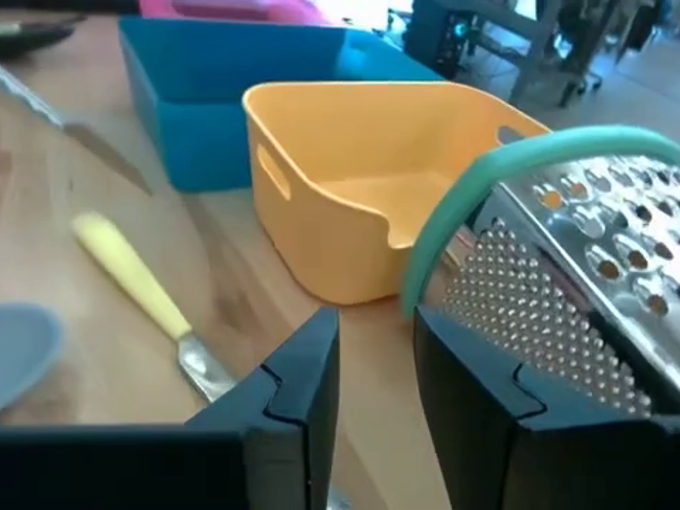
how far ahead along the gripper direction is the grater at pixel <602, 274>
I need it in inches. Roughly is fine. Tell me briefly. -> 2in.
Do you need to move left to be aligned with the grater at pixel <602, 274>? -> No.
